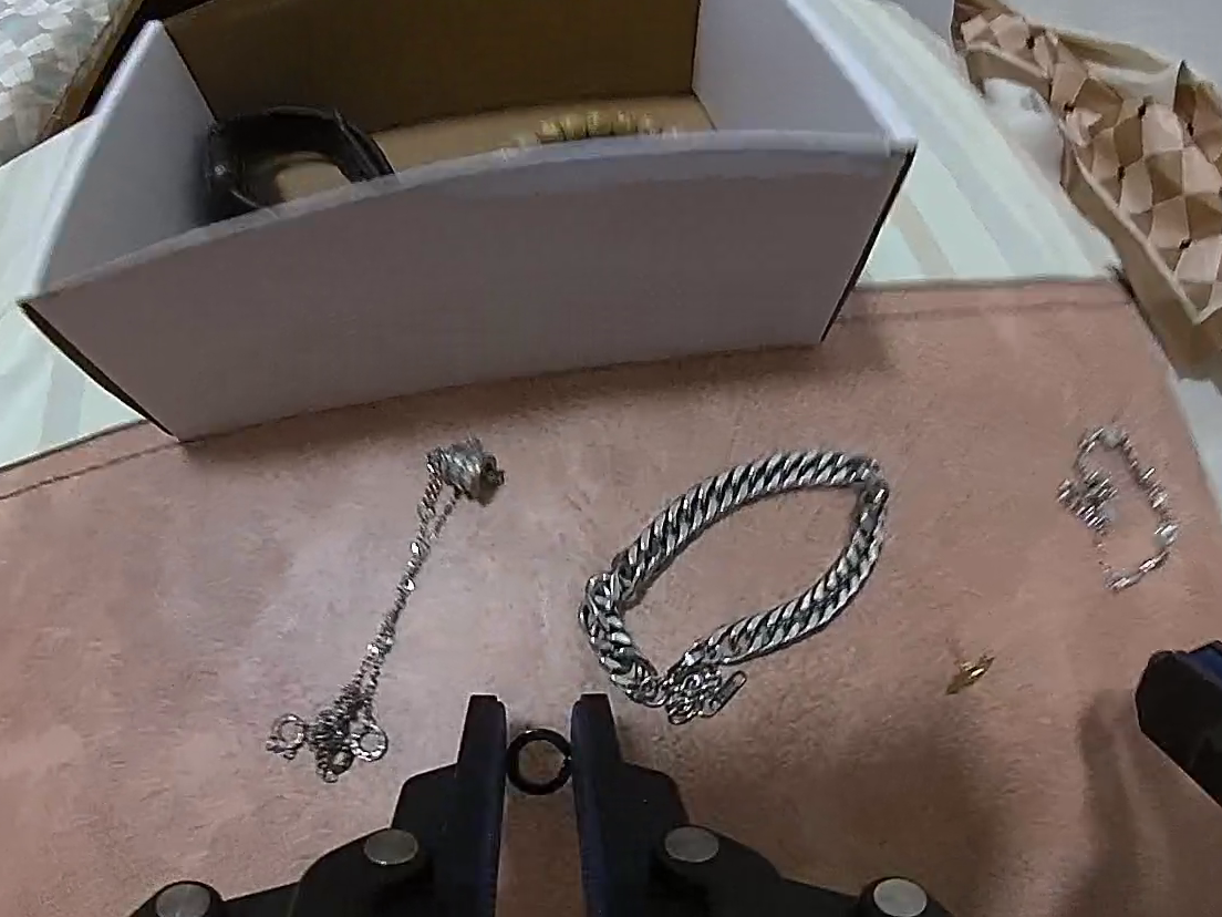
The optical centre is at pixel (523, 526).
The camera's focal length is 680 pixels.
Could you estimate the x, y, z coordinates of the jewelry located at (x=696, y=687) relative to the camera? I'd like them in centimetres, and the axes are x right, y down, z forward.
(3.4, 3.2, 13.8)
